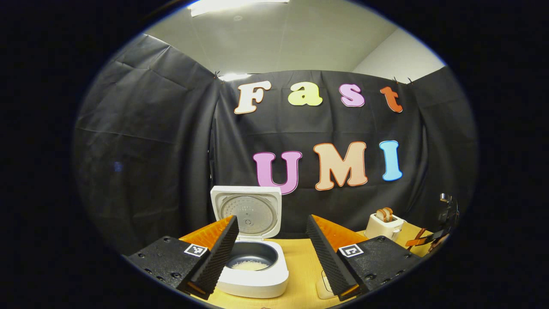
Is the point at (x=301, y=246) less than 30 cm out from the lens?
no

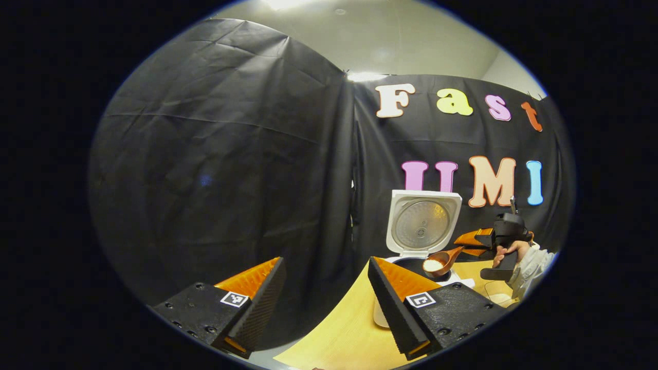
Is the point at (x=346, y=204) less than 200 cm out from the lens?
yes

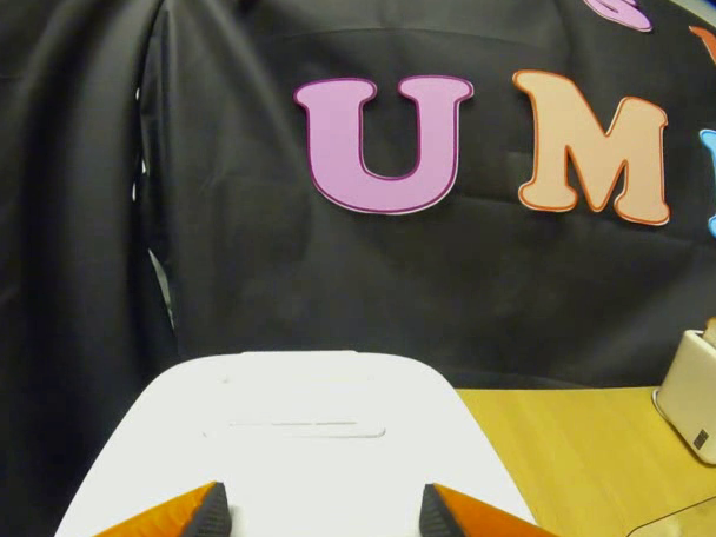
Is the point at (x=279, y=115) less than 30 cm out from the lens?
no

